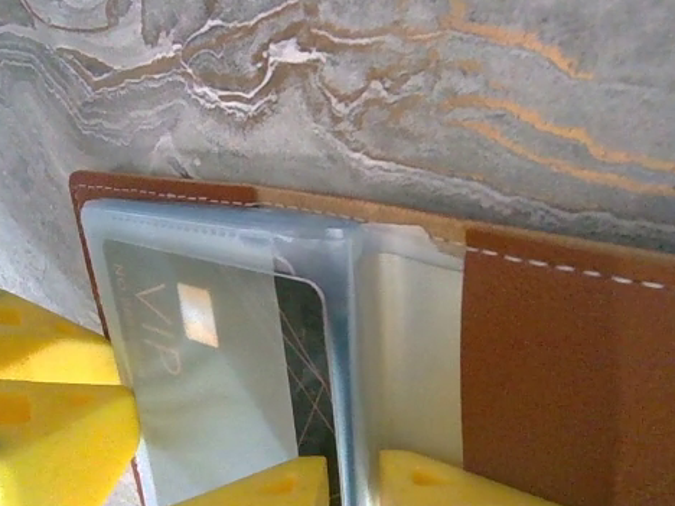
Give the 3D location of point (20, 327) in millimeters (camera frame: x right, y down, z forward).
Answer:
(-74, 18, 132)

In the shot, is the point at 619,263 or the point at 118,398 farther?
the point at 118,398

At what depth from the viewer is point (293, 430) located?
9.4cm

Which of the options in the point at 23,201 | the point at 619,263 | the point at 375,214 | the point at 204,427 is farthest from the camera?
the point at 23,201

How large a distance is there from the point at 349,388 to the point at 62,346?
0.083 metres

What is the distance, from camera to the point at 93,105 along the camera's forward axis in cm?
12.7

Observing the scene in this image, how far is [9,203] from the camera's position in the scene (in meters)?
0.172

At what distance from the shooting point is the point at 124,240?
110 mm

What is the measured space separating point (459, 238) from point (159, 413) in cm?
7.9

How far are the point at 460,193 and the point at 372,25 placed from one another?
2.6 centimetres

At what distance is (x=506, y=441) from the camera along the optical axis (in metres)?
0.077

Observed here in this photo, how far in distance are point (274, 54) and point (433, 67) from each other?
0.094 ft

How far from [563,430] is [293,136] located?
59 mm

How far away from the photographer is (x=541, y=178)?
0.226 feet

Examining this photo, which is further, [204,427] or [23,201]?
[23,201]

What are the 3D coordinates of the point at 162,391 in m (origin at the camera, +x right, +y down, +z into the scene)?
(-0.036, 0.029, 0.116)

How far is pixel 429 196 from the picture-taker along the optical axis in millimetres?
79

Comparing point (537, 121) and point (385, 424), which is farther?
point (385, 424)

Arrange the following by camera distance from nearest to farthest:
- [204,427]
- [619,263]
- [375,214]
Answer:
[619,263] → [375,214] → [204,427]

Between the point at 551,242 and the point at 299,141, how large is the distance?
44 millimetres

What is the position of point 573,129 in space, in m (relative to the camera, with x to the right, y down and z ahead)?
(0.027, -0.014, 0.065)

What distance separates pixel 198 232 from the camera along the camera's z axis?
0.096 m

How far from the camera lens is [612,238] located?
0.215ft
